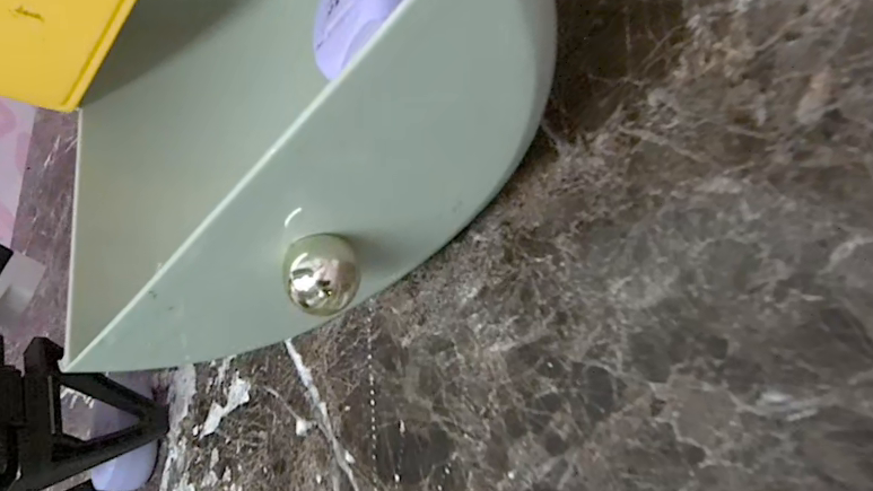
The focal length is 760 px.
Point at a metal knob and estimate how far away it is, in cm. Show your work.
Position in the image: (319, 257)
Edges: (314, 235), (330, 315)
Span in the image = sqrt((330 - 314)^2 + (315 - 235)^2) = 82 px
Real span ≈ 2.3 cm
Depth = focal length * real span / span in the image = 760 * 2.3 / 82 = 21.3 cm
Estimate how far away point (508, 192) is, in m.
0.246
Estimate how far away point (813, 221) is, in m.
0.170
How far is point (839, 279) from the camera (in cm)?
16.3
